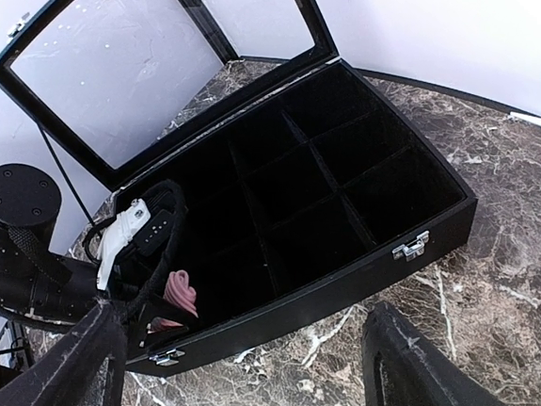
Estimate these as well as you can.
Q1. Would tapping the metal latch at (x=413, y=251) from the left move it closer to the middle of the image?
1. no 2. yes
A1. 1

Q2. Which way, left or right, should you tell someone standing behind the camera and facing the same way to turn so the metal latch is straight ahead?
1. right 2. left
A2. 1

